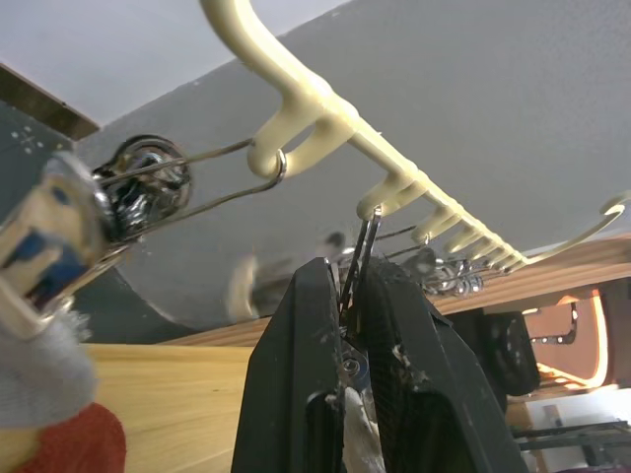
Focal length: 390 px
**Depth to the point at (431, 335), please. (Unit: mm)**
66 mm.

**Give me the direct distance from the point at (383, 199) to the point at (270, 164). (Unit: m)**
0.034 m.

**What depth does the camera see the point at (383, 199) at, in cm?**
10.9 cm.

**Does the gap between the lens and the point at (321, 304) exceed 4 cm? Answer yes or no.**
Yes.

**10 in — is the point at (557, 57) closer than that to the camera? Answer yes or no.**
No.

